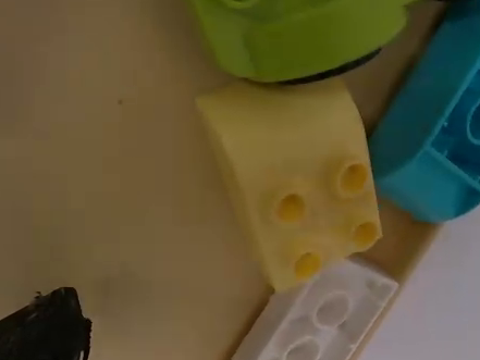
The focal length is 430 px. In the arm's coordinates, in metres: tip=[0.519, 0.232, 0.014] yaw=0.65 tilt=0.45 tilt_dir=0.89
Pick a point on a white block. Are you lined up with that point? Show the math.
White block: pixel (298, 332)
Spot straight below the gripper: (270, 290)
Gap right in the image ≈ 0.012 m
Gap up in the image ≈ -0.024 m
Image right, in the arm's axes = (cos(yaw), sin(yaw)) = (cos(0.65), sin(0.65)) = (0.796, 0.605)
Image up, in the arm's axes = (-sin(yaw), cos(yaw)) = (-0.605, 0.796)
Move = gap right × image right + gap up × image up = 0.012 × (0.796, 0.605) + (-0.024) × (-0.605, 0.796) = (0.024, -0.012) m
Target = tip + move = (0.519, 0.232) + (0.024, -0.012) = (0.543, 0.220) m
Length of the move = √(0.024² + (-0.012)²) = 0.027 m
Lined up (within 0.02 m)? 0.027 ≥ 0.02, so no
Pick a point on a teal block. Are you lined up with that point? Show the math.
Teal block: pixel (429, 113)
Spot straight below the gripper: (270, 290)
Gap right in the image ≈ 0.044 m
Gap up in the image ≈ 0.040 m
Image right, in the arm's axes = (cos(yaw), sin(yaw)) = (cos(0.65), sin(0.65)) = (0.796, 0.605)
Image up, in the arm's axes = (-sin(yaw), cos(yaw)) = (-0.605, 0.796)
Move = gap right × image right + gap up × image up = 0.044 × (0.796, 0.605) + 0.040 × (-0.605, 0.796) = (0.011, 0.058) m
Target = tip + move = (0.519, 0.232) + (0.011, 0.058) = (0.530, 0.290) m
Length of the move = √(0.011² + 0.058²) = 0.059 m
Lined up (within 0.02 m)? 0.059 ≥ 0.02, so no
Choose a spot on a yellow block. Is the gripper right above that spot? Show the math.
Yellow block: pixel (256, 151)
Spot straight below the gripper: (270, 290)
Gap right in the image ≈ -0.002 m
Gap up in the image ≈ 0.035 m
Image right, in the arm's axes = (cos(yaw), sin(yaw)) = (cos(0.65), sin(0.65)) = (0.796, 0.605)
Image up, in the arm's axes = (-sin(yaw), cos(yaw)) = (-0.605, 0.796)
Move = gap right × image right + gap up × image up = -0.002 × (0.796, 0.605) + 0.035 × (-0.605, 0.796) = (-0.023, 0.027) m
Target = tip + move = (0.519, 0.232) + (-0.023, 0.027) = (0.496, 0.259) m
Length of the move = √((-0.023)² + 0.027²) = 0.035 m
Lined up (within 0.02 m)? 0.035 ≥ 0.02, so no
